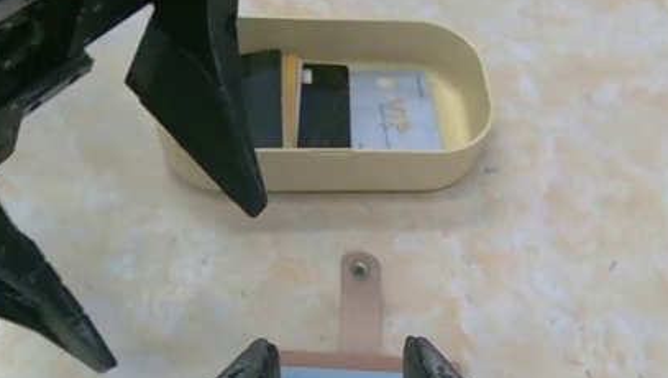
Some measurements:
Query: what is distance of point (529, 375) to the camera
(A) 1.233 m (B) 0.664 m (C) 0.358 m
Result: (C)
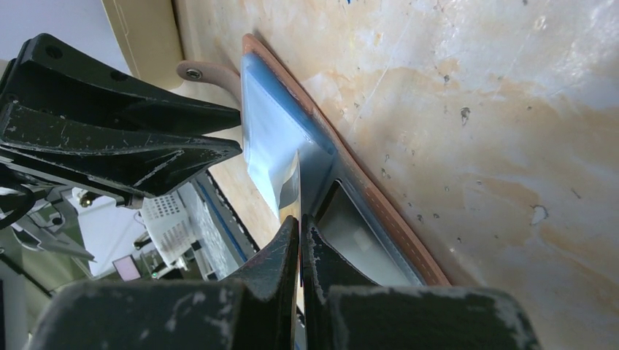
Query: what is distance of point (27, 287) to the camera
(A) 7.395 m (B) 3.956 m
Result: (B)
